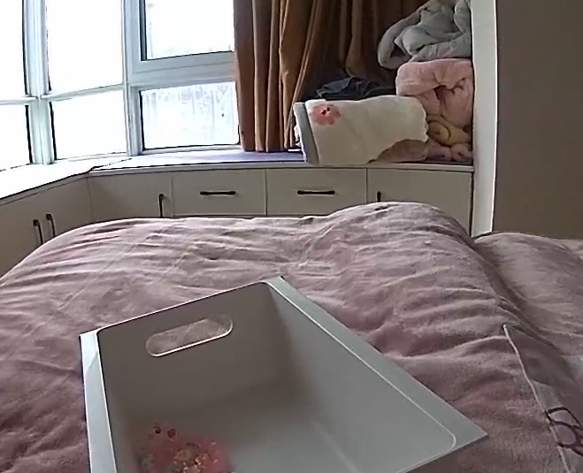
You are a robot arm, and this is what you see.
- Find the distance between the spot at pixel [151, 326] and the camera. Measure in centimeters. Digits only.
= 45.6
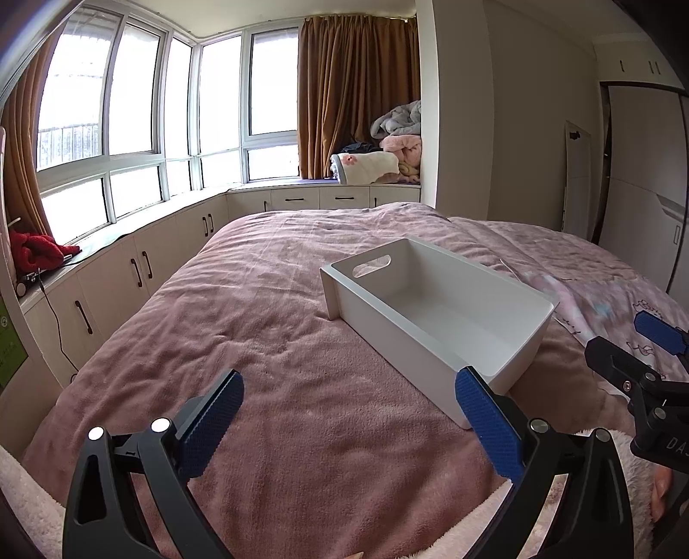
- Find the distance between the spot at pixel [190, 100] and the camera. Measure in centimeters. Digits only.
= 171.9
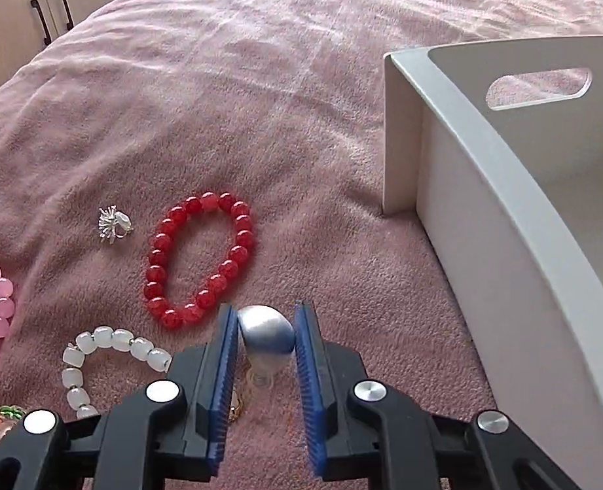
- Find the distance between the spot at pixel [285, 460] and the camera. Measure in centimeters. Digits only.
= 14.1
